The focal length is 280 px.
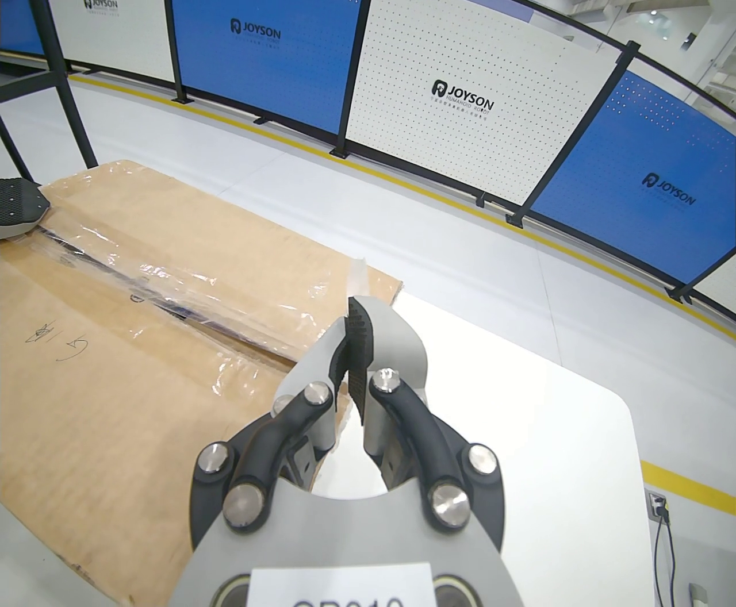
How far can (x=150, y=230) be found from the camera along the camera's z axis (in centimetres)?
21.9

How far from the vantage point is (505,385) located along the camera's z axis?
15.40 inches

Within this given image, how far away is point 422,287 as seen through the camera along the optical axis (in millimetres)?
1356

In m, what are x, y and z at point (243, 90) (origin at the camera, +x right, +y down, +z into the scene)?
(-0.823, -1.549, 1.937)

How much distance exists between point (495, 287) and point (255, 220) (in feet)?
4.91

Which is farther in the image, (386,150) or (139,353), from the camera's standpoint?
(386,150)

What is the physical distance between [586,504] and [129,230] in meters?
0.55

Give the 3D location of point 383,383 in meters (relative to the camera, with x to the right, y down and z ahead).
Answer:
(0.008, 0.024, 0.081)

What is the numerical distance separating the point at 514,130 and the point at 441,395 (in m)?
2.06

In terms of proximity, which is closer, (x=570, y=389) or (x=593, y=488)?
(x=593, y=488)

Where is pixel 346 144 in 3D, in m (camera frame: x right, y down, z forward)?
(-0.081, -1.193, 2.059)

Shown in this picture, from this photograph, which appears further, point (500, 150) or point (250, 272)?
point (500, 150)

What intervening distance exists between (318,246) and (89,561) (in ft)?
0.73

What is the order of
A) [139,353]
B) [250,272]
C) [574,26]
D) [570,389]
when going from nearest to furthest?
[139,353] < [250,272] < [570,389] < [574,26]

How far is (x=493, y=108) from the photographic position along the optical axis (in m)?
1.68

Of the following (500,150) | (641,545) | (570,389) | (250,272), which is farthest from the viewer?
(500,150)

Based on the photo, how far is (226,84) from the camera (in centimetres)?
193.4

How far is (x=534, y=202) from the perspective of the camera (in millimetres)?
1967

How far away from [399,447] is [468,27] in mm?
2216

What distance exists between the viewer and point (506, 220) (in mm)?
2012

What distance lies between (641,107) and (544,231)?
908 millimetres

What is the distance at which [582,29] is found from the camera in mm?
1291

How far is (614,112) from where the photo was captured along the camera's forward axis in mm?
1477
